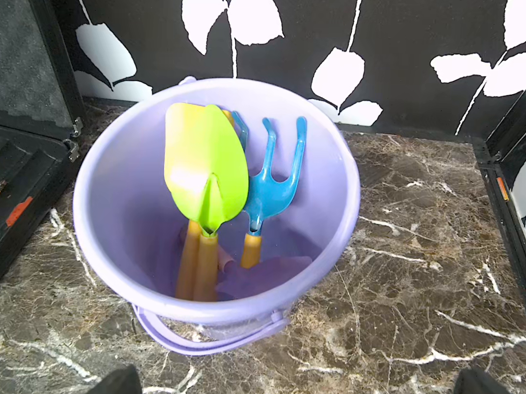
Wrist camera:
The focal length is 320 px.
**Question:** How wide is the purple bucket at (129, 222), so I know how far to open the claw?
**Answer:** 20.6 centimetres

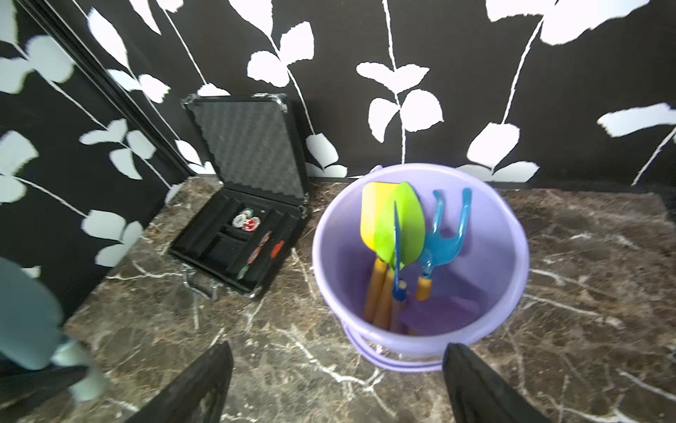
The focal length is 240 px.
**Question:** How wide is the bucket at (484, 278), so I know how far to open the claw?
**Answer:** 20.3 centimetres

